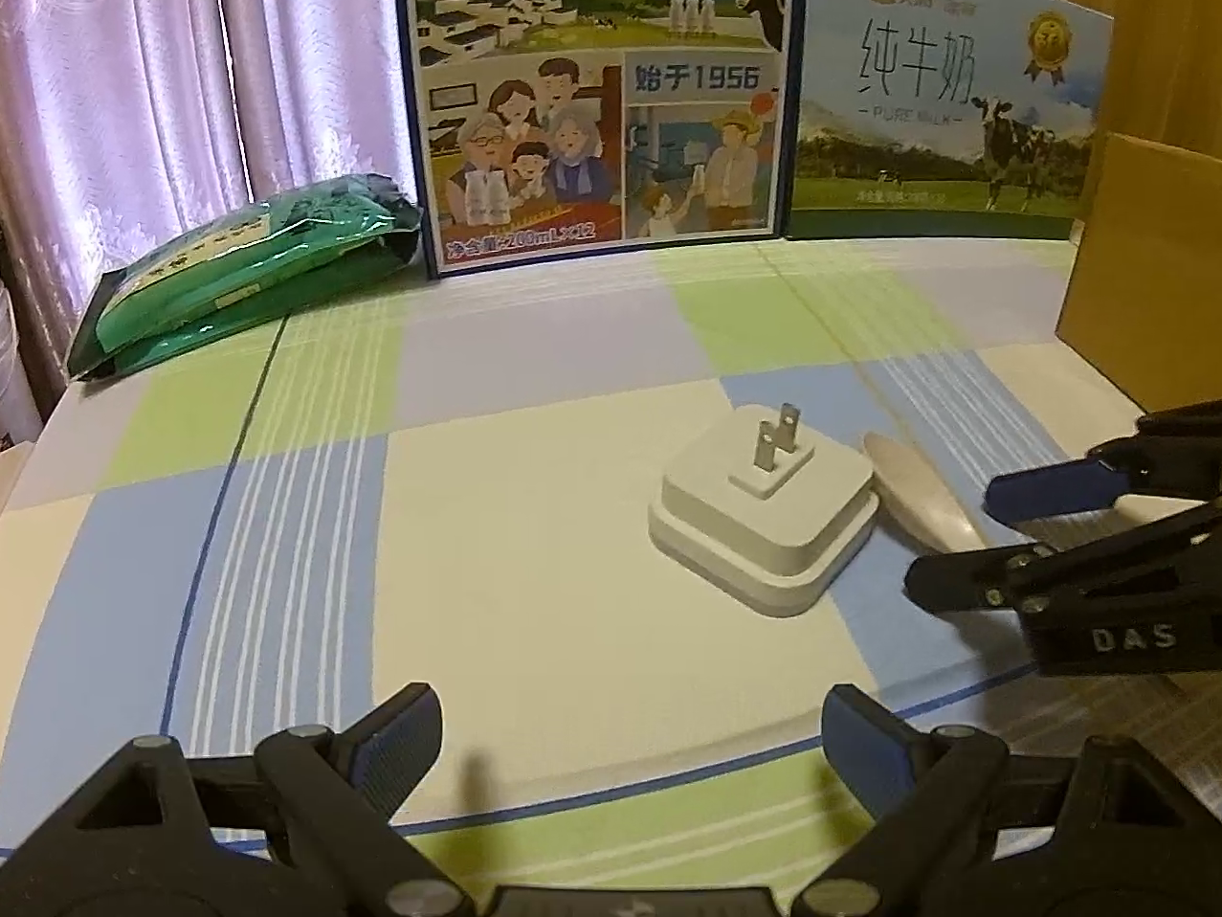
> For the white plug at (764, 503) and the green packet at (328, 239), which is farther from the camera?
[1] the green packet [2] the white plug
1
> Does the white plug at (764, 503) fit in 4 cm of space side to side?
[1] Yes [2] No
2
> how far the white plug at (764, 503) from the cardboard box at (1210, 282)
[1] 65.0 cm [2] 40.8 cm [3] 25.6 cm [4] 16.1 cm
3
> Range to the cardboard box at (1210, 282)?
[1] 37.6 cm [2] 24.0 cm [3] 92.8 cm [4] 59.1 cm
2
